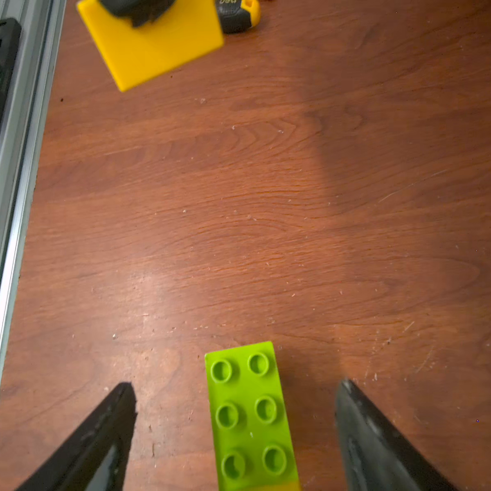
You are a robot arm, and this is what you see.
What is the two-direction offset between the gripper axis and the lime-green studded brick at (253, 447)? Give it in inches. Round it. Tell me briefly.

Correction is 0 inches right and 1 inch down.

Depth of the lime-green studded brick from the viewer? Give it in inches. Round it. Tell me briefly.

Maybe 4 inches.

